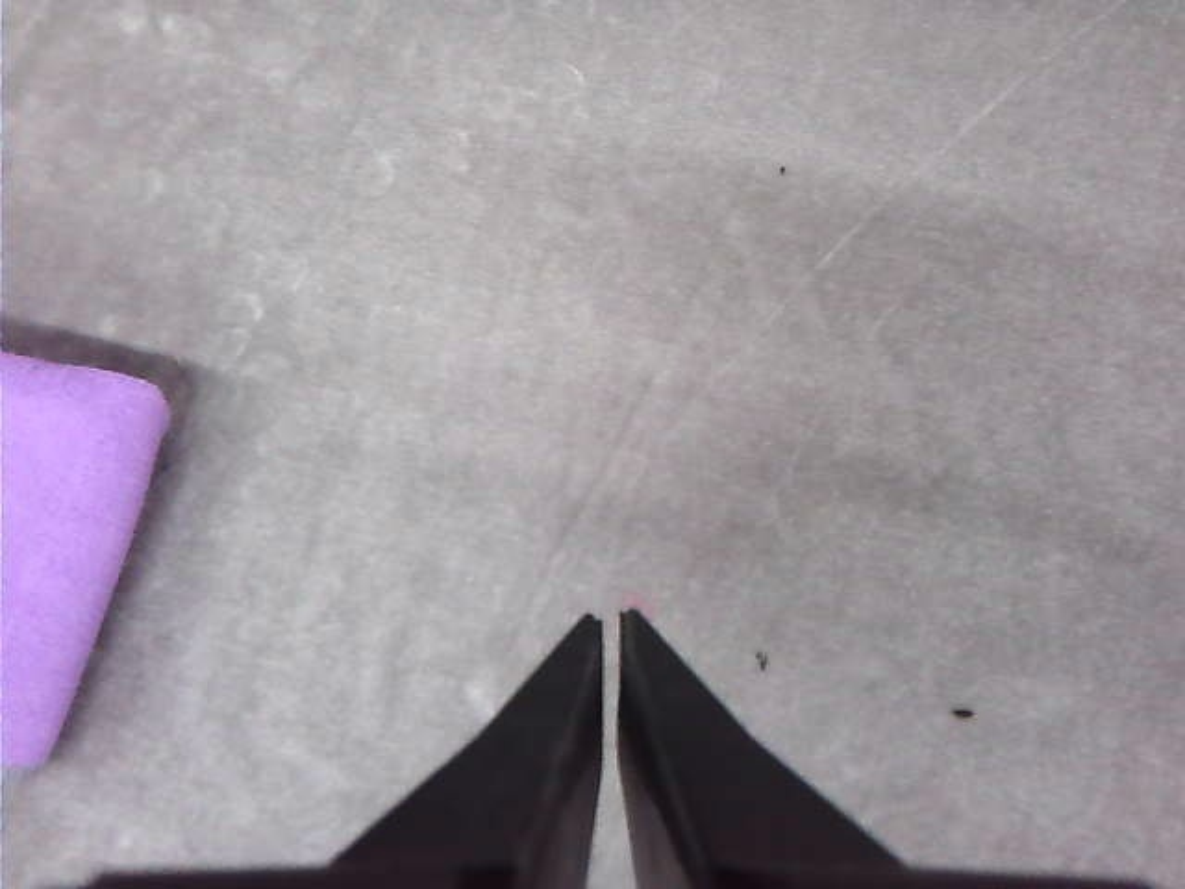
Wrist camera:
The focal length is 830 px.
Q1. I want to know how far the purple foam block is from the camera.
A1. Looks like 24.9 cm.

